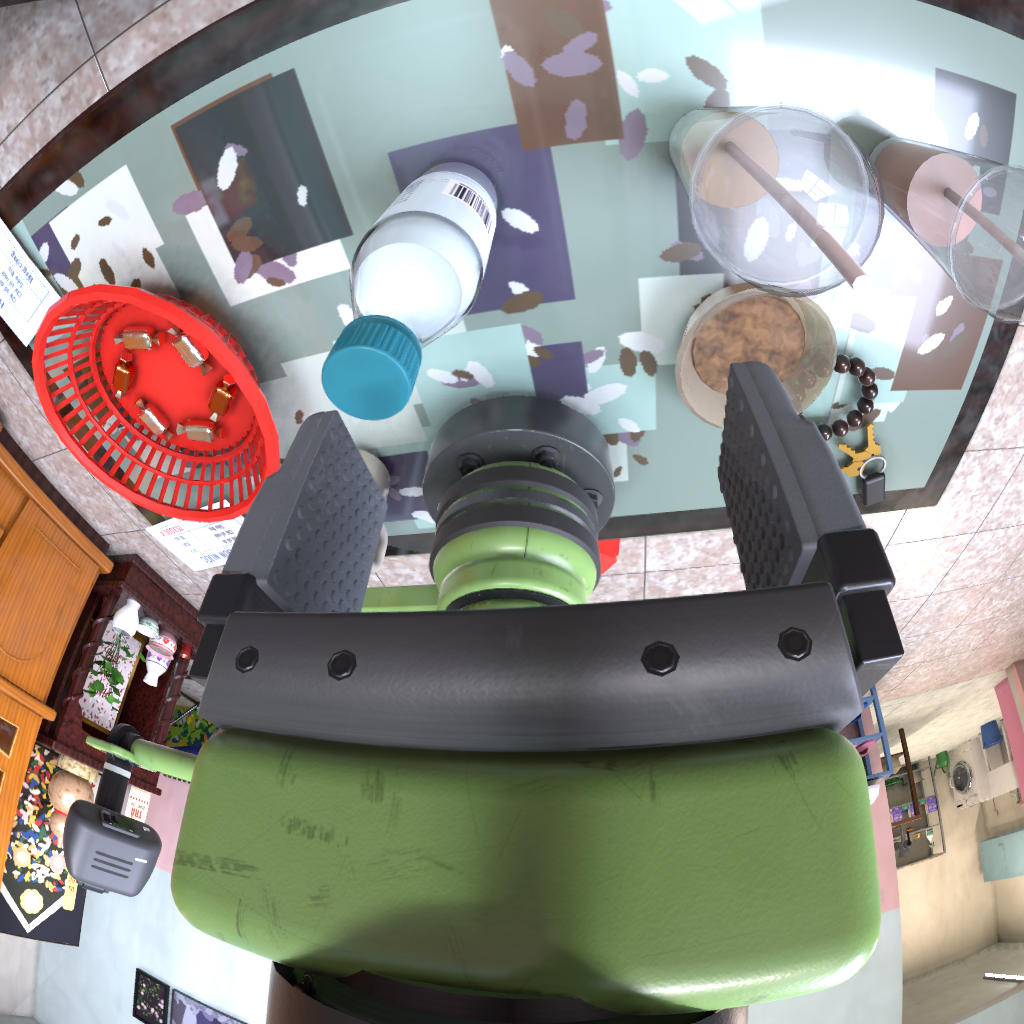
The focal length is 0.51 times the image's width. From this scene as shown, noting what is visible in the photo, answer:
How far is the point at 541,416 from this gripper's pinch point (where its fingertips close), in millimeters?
297

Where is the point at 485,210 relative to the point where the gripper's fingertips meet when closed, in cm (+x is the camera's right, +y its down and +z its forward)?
(-2.1, -14.5, 11.9)

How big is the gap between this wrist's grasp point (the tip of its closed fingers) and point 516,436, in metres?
0.286

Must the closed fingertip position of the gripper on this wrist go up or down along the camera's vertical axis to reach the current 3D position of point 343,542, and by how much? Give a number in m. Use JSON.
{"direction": "down", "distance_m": 0.026}

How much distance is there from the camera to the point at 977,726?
370.7cm

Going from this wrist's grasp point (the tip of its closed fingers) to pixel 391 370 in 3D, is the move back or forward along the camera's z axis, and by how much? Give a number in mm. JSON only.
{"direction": "forward", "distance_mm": 30}

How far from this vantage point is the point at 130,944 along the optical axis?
81.23 inches

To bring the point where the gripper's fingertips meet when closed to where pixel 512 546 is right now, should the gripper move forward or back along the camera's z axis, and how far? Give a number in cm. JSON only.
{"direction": "forward", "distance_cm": 23.8}

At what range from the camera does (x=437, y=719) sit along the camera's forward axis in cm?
6.1

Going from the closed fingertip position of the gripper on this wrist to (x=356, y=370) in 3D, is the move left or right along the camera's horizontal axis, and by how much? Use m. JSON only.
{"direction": "left", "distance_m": 0.057}

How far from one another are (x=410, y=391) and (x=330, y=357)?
29mm

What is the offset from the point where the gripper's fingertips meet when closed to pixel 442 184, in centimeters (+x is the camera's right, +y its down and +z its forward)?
(-4.3, -15.5, 10.5)

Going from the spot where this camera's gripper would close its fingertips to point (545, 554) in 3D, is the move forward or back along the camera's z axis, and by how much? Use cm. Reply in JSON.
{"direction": "forward", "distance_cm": 24.1}

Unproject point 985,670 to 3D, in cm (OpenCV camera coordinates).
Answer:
(313.2, 104.8, 230.4)

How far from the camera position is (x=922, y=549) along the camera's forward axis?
1.334 metres

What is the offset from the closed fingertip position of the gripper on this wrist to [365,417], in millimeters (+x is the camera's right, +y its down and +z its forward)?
(-58, -15, 46)

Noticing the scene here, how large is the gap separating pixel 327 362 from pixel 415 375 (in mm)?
30

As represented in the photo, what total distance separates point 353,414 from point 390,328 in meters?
0.033

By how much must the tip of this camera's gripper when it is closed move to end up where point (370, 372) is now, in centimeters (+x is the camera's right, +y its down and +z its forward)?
(-5.2, -2.7, 3.1)

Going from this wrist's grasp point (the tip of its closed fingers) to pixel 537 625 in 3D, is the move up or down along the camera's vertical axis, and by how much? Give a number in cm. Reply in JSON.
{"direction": "down", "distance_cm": 3.3}
